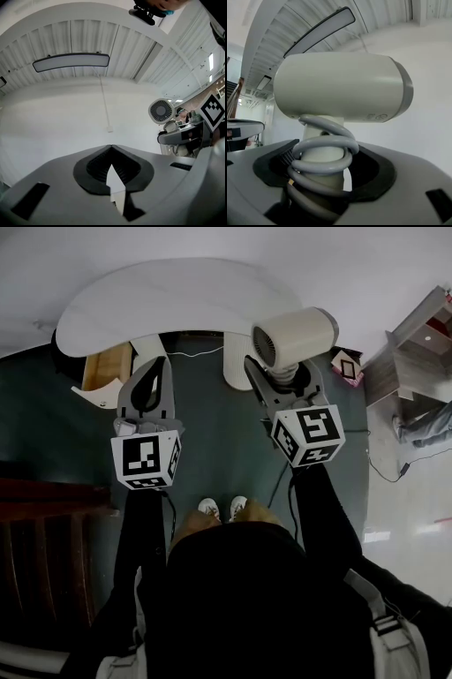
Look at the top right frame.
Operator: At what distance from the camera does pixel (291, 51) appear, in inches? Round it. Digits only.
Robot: 33
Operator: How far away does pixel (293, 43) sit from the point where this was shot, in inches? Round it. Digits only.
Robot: 39
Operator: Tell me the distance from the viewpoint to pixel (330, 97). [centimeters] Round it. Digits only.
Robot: 6
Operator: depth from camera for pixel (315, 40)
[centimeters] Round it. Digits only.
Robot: 74
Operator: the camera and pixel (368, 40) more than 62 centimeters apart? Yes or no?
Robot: Yes.
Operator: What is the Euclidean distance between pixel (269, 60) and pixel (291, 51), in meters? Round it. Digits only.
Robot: 1.04
